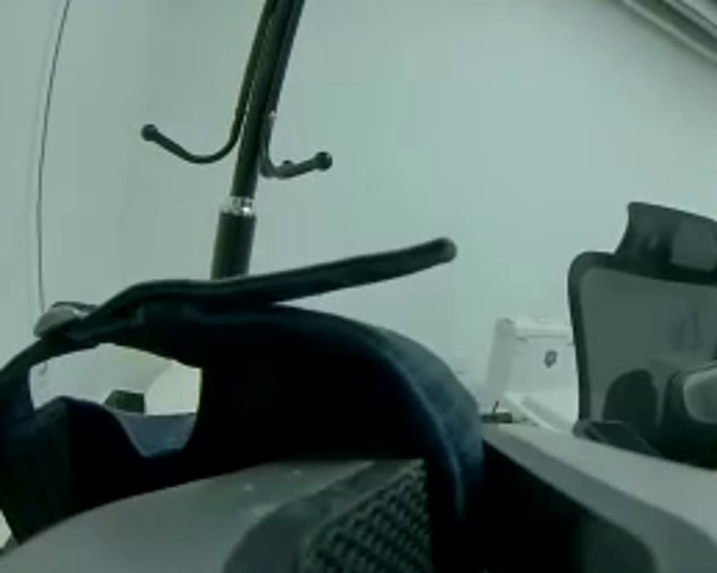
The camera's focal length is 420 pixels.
How far from the camera would you say pixel (300, 51) is? I need it in meters.

~1.66 meters

How far from the camera would you say pixel (139, 214) is? I need it in meters.

~1.69 meters

How far from the camera would you say pixel (89, 184) is? I need it in meters.

~1.27 meters

How far from the camera would you say pixel (632, 84) is? I need it in meters.

~1.94 meters

